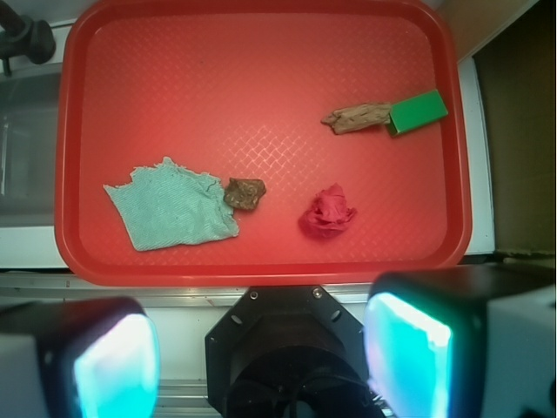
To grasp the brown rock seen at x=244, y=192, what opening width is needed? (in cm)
3.5 centimetres.
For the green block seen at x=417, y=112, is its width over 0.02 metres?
Yes.
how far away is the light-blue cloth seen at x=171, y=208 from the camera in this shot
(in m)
0.275 metres.
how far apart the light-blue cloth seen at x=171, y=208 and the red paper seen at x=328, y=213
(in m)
0.147 metres.
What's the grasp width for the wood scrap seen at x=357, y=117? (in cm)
2.4 centimetres.
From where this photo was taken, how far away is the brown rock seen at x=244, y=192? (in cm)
26.1 centimetres.
